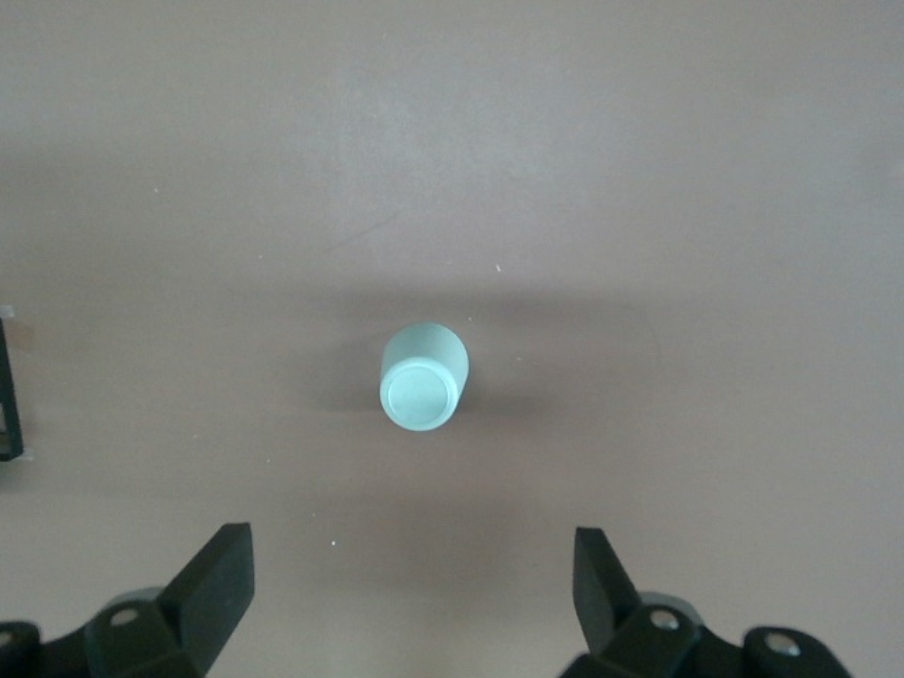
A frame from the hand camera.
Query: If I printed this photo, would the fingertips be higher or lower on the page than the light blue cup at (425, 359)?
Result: lower
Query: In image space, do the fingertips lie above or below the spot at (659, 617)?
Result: above
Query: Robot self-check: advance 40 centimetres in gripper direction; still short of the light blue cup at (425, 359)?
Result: nope
